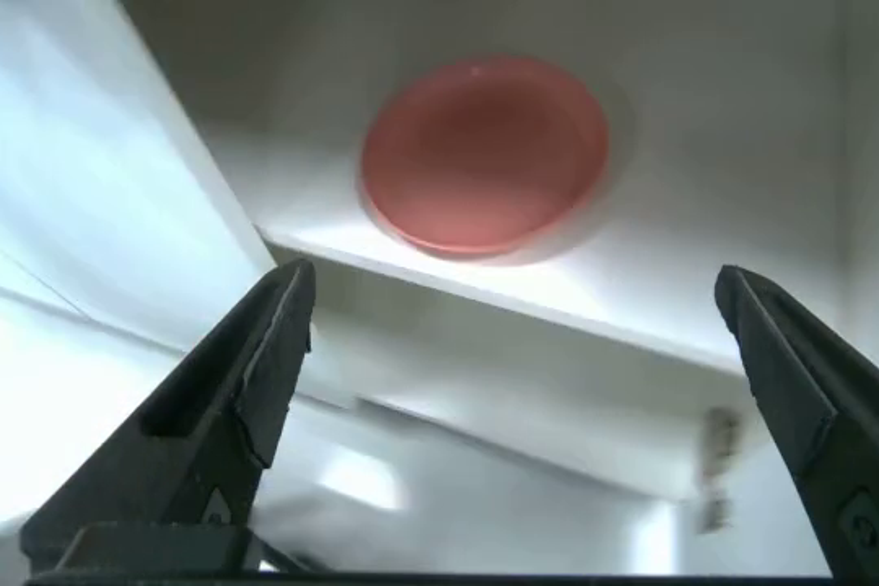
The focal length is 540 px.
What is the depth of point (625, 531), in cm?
65.1
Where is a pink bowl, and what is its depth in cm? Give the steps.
Pixel: (487, 140)
Opposite edges: (379, 214), (587, 93)
Span in the image = √((587 - 379)² + (214 - 93)²) = 241 px
Physical span ≈ 16.9 cm
Distance from the camera = focal length · physical span / span in the image = 540 · 16.9 / 241 = 37.9 cm
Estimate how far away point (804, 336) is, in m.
0.101
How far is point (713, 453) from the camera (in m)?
0.496
